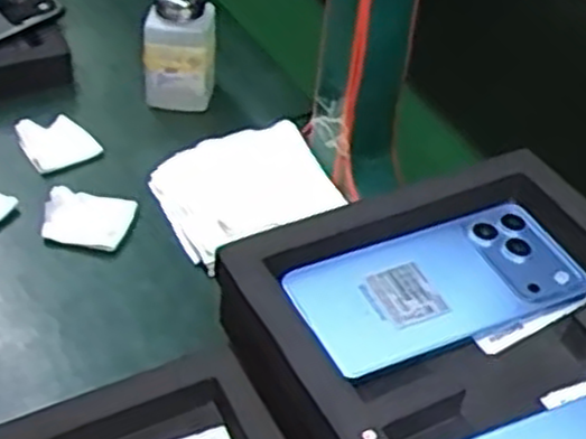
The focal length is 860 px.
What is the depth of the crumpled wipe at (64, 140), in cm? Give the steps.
Edge pixels: (23, 152), (88, 132)
Real span: about 5.2 cm
Apparent span = sqrt((88 - 23)^2 + (152 - 132)^2) = 68 px
Distance = focal length * real span / apparent span = 860 * 5.2 / 68 = 65.8 cm
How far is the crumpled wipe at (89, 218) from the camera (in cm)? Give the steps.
Edge pixels: (44, 204), (132, 223)
Real span: about 6.3 cm
Apparent span = sqrt((132 - 44)^2 + (223 - 204)^2) = 90 px
Distance = focal length * real span / apparent span = 860 * 6.3 / 90 = 60.2 cm
